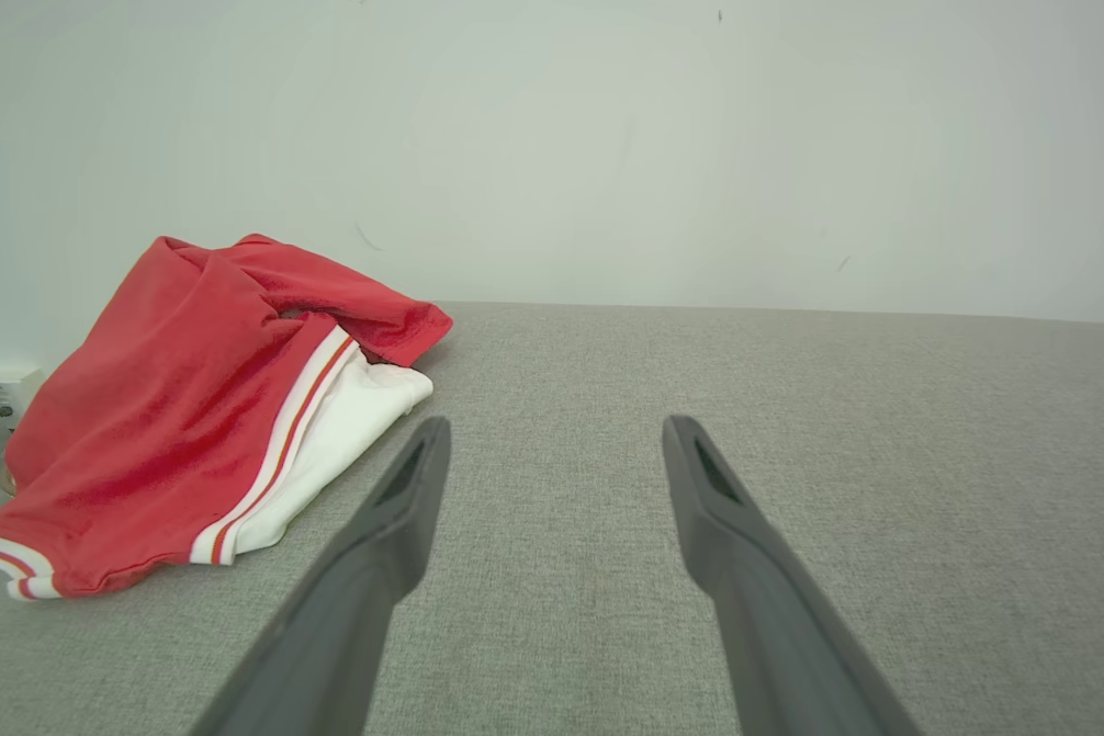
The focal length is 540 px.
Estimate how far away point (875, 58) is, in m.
0.515
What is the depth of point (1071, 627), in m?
0.195
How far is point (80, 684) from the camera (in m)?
0.198
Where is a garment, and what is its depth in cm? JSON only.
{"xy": [176, 439], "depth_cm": 26.1}
